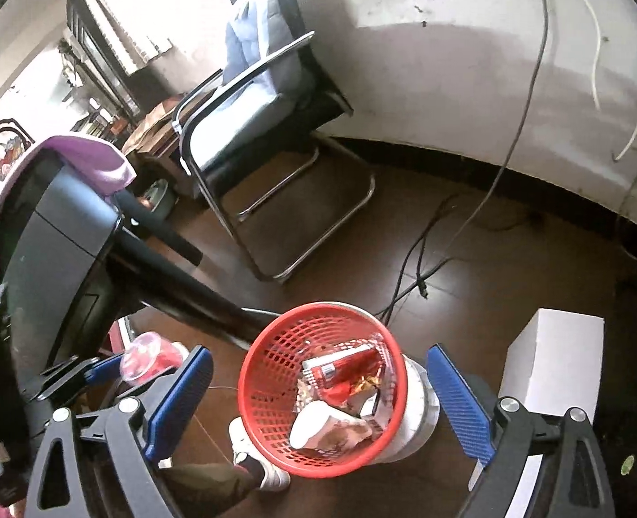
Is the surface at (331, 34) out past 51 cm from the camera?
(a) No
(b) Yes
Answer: (b) Yes
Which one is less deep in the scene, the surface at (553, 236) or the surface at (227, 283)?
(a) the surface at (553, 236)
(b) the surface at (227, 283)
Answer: (a) the surface at (553, 236)
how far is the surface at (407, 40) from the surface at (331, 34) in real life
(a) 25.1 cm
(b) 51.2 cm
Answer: (a) 25.1 cm
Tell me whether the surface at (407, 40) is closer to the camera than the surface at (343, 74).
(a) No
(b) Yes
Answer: (b) Yes
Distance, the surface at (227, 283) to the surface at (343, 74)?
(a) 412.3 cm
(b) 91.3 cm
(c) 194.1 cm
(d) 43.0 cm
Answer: (b) 91.3 cm
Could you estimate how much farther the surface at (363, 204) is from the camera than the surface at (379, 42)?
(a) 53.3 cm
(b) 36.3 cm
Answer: (b) 36.3 cm
